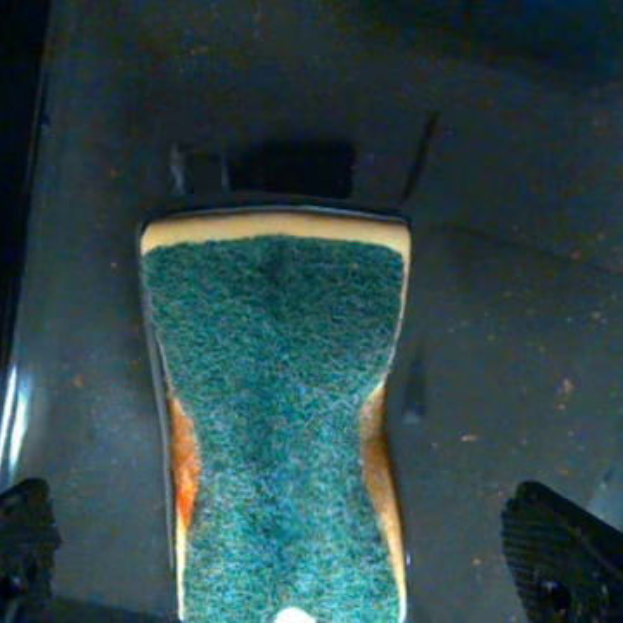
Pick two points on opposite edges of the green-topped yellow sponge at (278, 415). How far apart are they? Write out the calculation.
Physical size ≈ 4.4 cm
Endpoints: (166, 415), (383, 415)
Size in the image = 383 − 166 = 217 px
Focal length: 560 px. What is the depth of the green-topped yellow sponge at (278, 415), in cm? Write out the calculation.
Depth = focal length × physical size ÷ size in the image = 560 × 4.4 ÷ 217 = 11.4 cm
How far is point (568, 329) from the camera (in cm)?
14.0
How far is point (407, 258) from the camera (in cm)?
10.9
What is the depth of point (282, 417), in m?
0.11
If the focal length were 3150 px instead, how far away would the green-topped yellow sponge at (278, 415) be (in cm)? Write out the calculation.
Depth = focal length × physical size ÷ size in the image = 3150 × 4.4 ÷ 217 = 63.9 cm
